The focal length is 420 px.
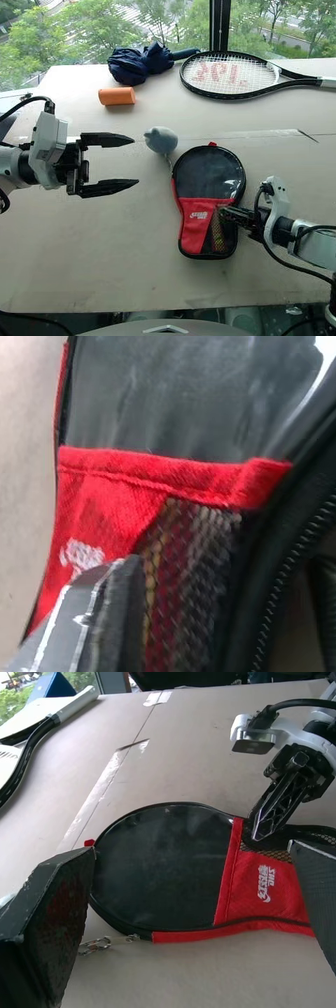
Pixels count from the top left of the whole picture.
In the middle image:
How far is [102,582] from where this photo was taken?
77mm

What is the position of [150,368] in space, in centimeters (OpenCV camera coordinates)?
(-0.5, -4.1, 13.0)

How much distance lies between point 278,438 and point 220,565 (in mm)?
28

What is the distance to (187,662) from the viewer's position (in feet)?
0.29

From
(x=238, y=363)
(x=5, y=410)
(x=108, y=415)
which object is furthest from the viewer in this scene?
(x=5, y=410)

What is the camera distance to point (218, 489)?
0.09 m

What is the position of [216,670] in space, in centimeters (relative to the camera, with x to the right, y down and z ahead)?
(1.0, 3.5, 8.7)

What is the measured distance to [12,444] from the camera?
0.876 feet

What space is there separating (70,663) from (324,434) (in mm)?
59

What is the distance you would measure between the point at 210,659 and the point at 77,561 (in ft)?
0.19

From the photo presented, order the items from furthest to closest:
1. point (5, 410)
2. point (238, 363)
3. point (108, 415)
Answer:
point (5, 410) → point (108, 415) → point (238, 363)

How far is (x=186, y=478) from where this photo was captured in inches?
3.88

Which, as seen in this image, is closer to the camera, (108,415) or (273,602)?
(273,602)

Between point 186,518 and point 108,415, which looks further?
point 108,415

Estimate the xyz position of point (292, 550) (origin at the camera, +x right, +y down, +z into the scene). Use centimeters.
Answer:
(2.5, 0.9, 8.2)

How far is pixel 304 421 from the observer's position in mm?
82

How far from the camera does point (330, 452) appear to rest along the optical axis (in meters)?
0.08

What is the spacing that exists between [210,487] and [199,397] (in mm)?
30

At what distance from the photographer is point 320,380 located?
0.08 metres

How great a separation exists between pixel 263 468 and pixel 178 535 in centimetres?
2.6

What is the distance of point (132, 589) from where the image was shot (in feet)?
0.26

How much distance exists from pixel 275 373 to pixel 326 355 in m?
0.01

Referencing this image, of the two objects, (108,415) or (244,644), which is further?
(108,415)
